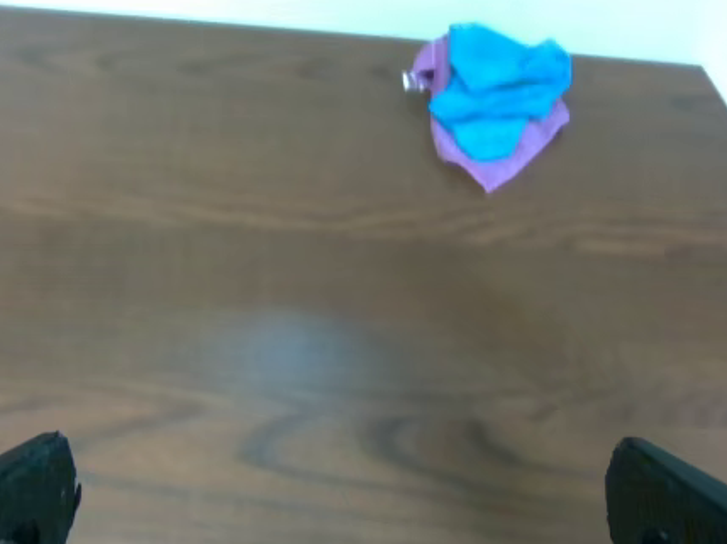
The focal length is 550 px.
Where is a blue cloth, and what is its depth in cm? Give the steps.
Location: (510, 80)
Edge pixels: (449, 83), (549, 110)
Apparent size = sqrt((549 - 449)^2 + (110 - 83)^2) = 104 px
Actual size: about 12.0 cm
Distance = focal length * actual size / apparent size = 550 * 12.0 / 104 = 63.5 cm
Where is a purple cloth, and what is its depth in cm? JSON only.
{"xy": [492, 172], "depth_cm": 58.8}
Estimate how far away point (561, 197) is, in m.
0.58
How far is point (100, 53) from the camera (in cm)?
66.2
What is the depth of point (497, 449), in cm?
42.1
